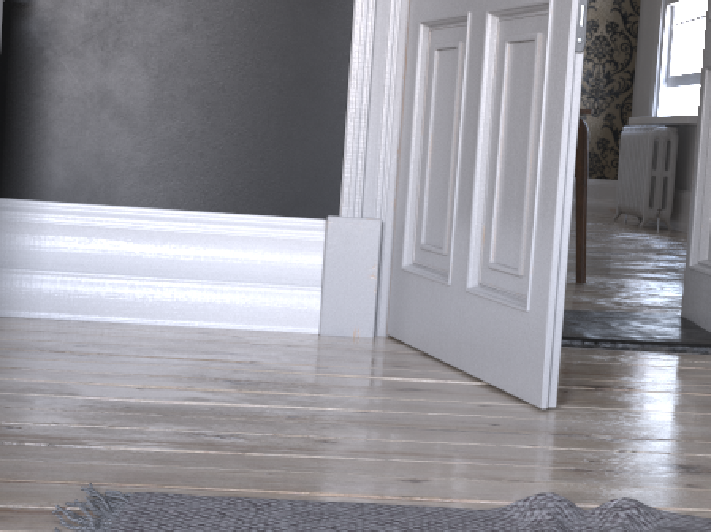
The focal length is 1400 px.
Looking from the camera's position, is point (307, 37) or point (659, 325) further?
point (659, 325)

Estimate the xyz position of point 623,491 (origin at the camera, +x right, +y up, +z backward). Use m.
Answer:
(0.46, -0.38, -2.37)

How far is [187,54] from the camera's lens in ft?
13.0

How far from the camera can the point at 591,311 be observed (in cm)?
482

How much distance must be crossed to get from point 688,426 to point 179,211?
1.67 metres

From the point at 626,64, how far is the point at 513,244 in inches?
402

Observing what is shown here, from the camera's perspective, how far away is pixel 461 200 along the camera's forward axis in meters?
3.54

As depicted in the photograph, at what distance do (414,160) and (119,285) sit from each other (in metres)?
0.89

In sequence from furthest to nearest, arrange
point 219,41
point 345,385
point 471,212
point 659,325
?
point 659,325 > point 219,41 > point 471,212 > point 345,385

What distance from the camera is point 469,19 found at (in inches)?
139

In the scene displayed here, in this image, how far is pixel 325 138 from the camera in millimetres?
4010

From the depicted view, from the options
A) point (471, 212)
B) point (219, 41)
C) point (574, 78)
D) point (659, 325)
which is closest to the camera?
point (574, 78)

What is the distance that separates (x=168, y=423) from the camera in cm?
271

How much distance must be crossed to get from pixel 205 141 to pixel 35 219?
0.51 meters

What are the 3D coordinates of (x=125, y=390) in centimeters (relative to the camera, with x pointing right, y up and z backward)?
(-48, -26, -303)

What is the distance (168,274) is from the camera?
4009mm

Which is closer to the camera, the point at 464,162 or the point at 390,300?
the point at 464,162

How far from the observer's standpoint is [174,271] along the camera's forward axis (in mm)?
4007

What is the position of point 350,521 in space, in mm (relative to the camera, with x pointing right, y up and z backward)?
(-6, -375, -2077)

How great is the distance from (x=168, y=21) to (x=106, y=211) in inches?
22.0

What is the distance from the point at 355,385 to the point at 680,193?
8348 millimetres

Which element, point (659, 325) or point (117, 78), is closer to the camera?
point (117, 78)

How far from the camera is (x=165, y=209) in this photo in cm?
401
